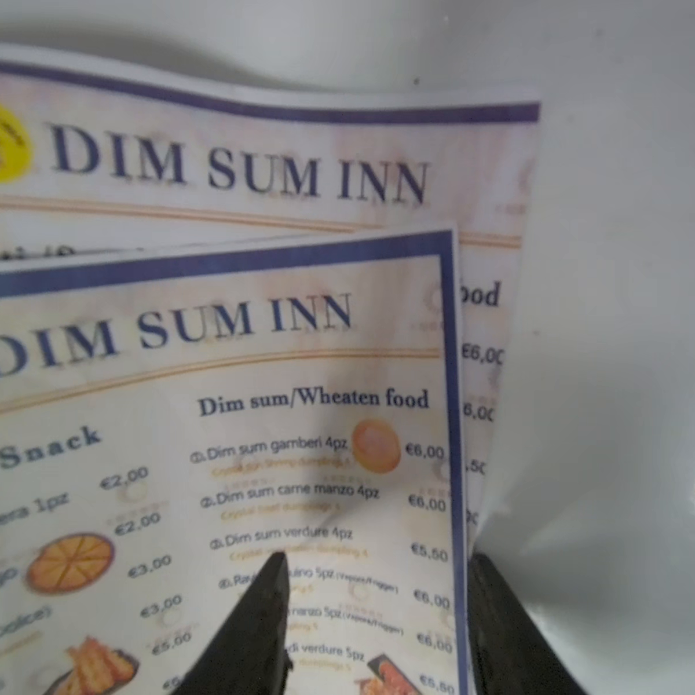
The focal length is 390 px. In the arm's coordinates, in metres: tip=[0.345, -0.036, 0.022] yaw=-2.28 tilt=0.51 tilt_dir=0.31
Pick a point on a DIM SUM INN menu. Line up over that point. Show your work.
DIM SUM INN menu: at (127, 421)
Going straight down, the gripper lands at: (400, 560)
Error right in the image ≈ -0.051 m
Error up in the image ≈ 0.038 m
Image right, in the arm's axes = (cos(yaw), sin(yaw)) = (cos(-2.28), sin(-2.28)) = (-0.651, -0.759)
Image up, in the arm's axes = (-sin(yaw), cos(yaw)) = (0.759, -0.651)
Move = error right × image right + error up × image up = -0.051 × (-0.651, -0.759) + 0.038 × (0.759, -0.651) = (0.062, 0.014) m
Goal = tip + move = (0.345, -0.036) + (0.062, 0.014) = (0.407, -0.022) m
Length of the move = √(0.062² + 0.014²) = 0.064 m
Lined up before the move (within 0.02 m)? 0.064 ≥ 0.02, so no
